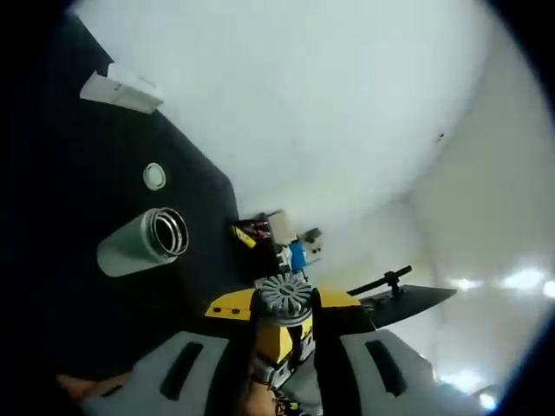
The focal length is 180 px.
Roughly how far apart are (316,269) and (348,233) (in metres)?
0.631

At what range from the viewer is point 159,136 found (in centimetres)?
39.6

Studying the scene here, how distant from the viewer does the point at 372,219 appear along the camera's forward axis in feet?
7.255

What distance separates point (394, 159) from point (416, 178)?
34.17 inches

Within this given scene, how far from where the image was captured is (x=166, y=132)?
429 millimetres

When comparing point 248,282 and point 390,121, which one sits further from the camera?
point 390,121

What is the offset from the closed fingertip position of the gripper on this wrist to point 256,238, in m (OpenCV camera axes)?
(-0.088, 0.061, 0.544)

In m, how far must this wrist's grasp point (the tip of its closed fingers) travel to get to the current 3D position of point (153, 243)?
0.120

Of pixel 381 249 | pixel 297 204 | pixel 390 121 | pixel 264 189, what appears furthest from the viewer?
pixel 381 249

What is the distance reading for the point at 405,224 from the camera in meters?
2.035

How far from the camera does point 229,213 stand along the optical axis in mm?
722

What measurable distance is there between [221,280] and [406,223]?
2421 millimetres

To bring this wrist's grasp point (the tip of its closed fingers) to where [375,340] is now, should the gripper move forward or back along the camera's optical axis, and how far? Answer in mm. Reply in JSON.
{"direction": "back", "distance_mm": 73}

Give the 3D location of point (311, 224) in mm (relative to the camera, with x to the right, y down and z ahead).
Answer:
(352, 177, 2067)

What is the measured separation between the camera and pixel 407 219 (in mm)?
2044

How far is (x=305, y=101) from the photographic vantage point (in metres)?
0.570

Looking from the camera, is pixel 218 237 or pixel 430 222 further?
pixel 430 222

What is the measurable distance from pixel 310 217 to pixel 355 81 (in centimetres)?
141.7

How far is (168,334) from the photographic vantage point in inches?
8.66

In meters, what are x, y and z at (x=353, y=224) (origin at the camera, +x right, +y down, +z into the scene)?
(0.952, 0.215, 2.273)

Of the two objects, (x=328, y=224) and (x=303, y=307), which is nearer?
(x=303, y=307)

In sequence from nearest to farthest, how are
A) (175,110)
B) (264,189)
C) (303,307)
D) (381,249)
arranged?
(303,307)
(175,110)
(264,189)
(381,249)

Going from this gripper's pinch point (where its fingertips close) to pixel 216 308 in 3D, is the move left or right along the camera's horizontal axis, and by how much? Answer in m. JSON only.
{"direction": "left", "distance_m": 0.030}

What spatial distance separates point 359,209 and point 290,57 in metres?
1.954

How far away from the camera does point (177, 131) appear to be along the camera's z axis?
1.629ft

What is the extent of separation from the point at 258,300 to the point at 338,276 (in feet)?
7.587

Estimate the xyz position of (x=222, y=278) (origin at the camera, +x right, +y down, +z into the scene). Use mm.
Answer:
(-171, 205, 489)
